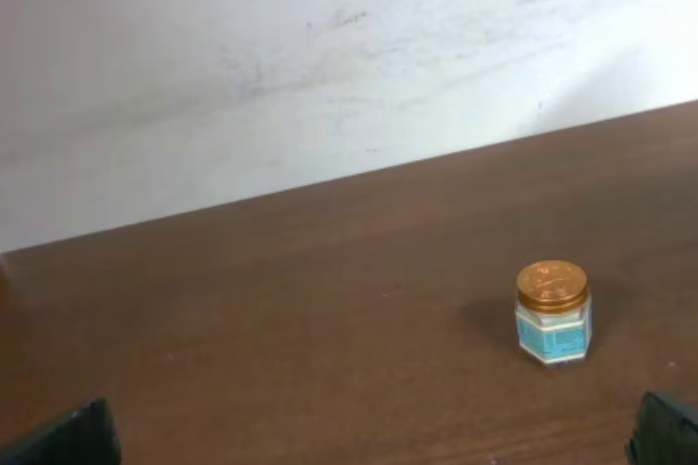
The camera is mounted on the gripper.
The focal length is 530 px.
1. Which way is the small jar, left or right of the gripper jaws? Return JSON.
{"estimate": "right"}
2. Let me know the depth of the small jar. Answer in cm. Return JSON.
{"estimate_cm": 29.9}
